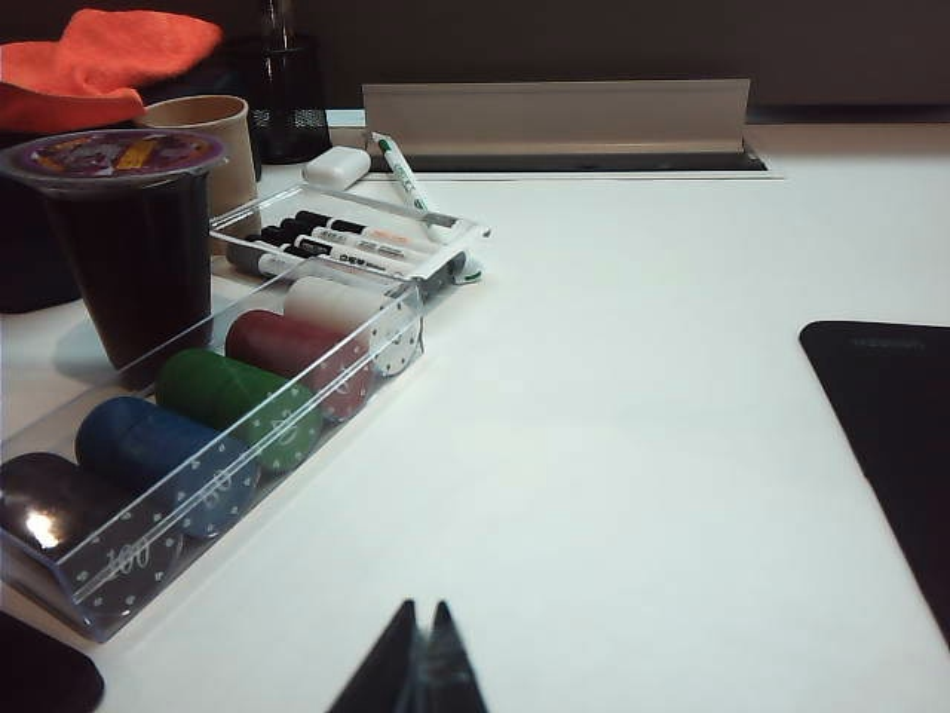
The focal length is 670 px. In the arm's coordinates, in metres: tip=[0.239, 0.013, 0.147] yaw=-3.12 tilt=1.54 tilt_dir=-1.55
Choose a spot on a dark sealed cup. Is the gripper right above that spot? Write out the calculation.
Dark sealed cup: at (126, 239)
Spot straight below the gripper: below the image
Offset right in the image ≈ -0.151 m
Offset up in the image ≈ 0.218 m
Image right, in the arm's axes = (cos(yaw), sin(yaw)) = (cos(-3.12), sin(-3.12)) = (-1.000, -0.022)
Image up, in the arm's axes = (-sin(yaw), cos(yaw)) = (0.022, -1.000)
Move = offset right * image right + offset up * image up = -0.151 * (-1.000, -0.022) + 0.218 * (0.022, -1.000) = (0.156, -0.215) m
Goal = tip + move = (0.239, 0.013) + (0.156, -0.215) = (0.395, -0.202) m
Length of the move = sqrt(0.156^2 + (-0.215)^2) = 0.266 m
Lined up (within 0.02 m)? 0.266 >= 0.02, so no
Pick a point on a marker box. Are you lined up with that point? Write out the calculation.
Marker box: at (349, 245)
Spot straight below the gripper: below the image
Offset right in the image ≈ -0.088 m
Offset up in the image ≈ 0.355 m
Image right, in the arm's axes = (cos(yaw), sin(yaw)) = (cos(-3.12), sin(-3.12)) = (-1.000, -0.022)
Image up, in the arm's axes = (-sin(yaw), cos(yaw)) = (0.022, -1.000)
Move = offset right * image right + offset up * image up = -0.088 * (-1.000, -0.022) + 0.355 * (0.022, -1.000) = (0.096, -0.353) m
Goal = tip + move = (0.239, 0.013) + (0.096, -0.353) = (0.335, -0.340) m
Length of the move = sqrt(0.096^2 + (-0.353)^2) = 0.366 m
Lined up (within 0.02 m)? 0.366 >= 0.02, so no
